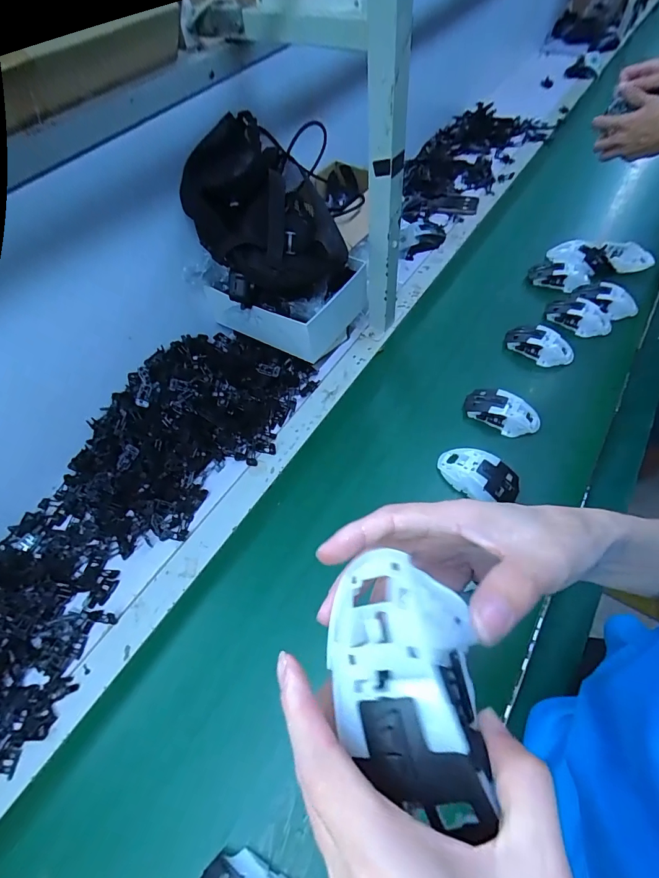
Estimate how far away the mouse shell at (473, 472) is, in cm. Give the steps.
Opposite edges: (436, 465), (519, 484)
True span ≈ 12.3 cm
Apparent span = √((519 − 436)² + (484 − 465)²) = 85 px
Focal length ≈ 410 px
Distance = focal length × true span ÷ apparent span = 410 × 12.3 ÷ 85 = 59.3 cm
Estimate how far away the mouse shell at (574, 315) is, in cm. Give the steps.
Opposite edges: (551, 302), (610, 332)
True span ≈ 12.0 cm
Apparent span = √((610 − 551)² + (332 − 302)²) = 66 px
Distance = focal length × true span ÷ apparent span = 410 × 12.0 ÷ 66 = 74.5 cm
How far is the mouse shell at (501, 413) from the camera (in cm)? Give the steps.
Opposite edges: (467, 395), (538, 430)
True span ≈ 12.6 cm
Apparent span = √((538 − 467)² + (430 − 395)²) = 79 px
Distance = focal length × true span ÷ apparent span = 410 × 12.6 ÷ 79 = 65.4 cm
